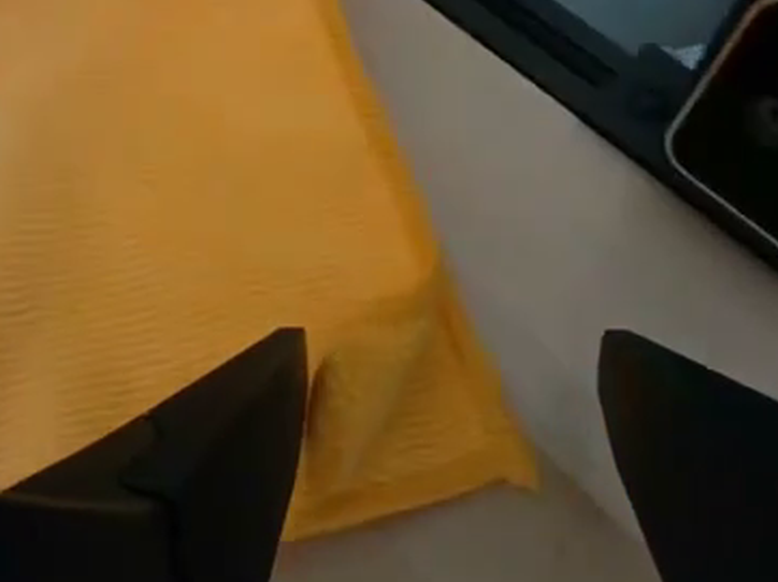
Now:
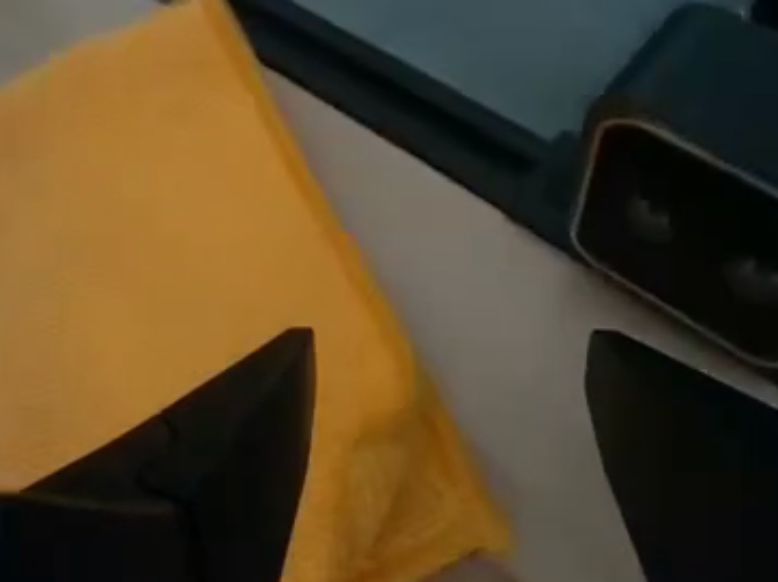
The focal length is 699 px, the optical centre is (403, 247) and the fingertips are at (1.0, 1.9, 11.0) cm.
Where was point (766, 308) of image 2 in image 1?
out of view
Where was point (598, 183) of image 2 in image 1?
[723, 76]
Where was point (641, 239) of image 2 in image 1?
[754, 141]
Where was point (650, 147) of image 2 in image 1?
out of view
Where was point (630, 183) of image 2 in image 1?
[764, 79]
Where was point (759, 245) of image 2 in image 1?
out of view
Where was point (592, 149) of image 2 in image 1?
[734, 33]
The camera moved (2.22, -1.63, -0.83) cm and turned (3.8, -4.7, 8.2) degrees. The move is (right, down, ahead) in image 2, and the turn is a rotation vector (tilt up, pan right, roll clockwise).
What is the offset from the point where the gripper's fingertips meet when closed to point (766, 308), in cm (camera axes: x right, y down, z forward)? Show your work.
Same point in image 1: out of view, so can't triangulate
Estimated depth ≈ 10.4 cm
Right of the camera = (x − centre x) × depth ÷ focal length = (766 − 403) × 10.4 ÷ 699 = 5.4 cm
Down from the camera = (y − centre y) × depth ÷ focal length = (308 − 247) × 10.4 ÷ 699 = 0.9 cm
Offset = (right, down, depth) − fingertips = (5.4, 0.9, 10.4) − (1.0, 1.9, 11.0) = (4.4, -1.0, -0.6) cm
Between the fingers? maybe
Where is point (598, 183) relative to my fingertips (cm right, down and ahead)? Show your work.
Same point in image 1: (723, 76)
Lens distortion: small
Without the rotation = (723, 76) rotated by (-3.8, 4.7, -8.2) degrees = (763, 70)
Parallax in x = 763 − 598 = 165 px
Pixels from centre = 763 − 403 = 360 px
Depth = (focal length × move right − pixels from centre × move ahead) ÷ parallax = (699 × 2.22 − 360 × (-0.83)) ÷ 165 = (1551.78 − (-298.8)) ÷ 165 = 1850.58 ÷ 165 = 11.2 cm
Right of the camera = (x − centre x) × depth ÷ focal length = (598 − 403) × 11.2 ÷ 699 = 3.1 cm
Down from the camera = (y − centre y) × depth ÷ focal length = (183 − 247) × 11.2 ÷ 699 = -1.0 cm
Offset = (right, down, depth) − fingertips = (3.1, -1.0, 11.2) − (1.0, 1.9, 11.0) = (2.1, -2.9, 0.2) cm
Between the fingers? no
